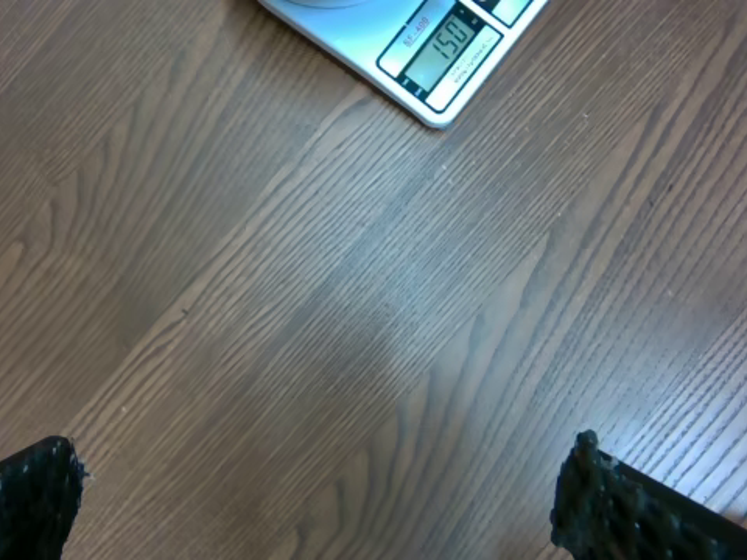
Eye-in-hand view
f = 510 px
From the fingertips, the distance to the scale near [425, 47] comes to 12.1 inches.
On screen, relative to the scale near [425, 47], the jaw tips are lower.
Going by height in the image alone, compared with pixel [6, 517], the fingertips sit higher.
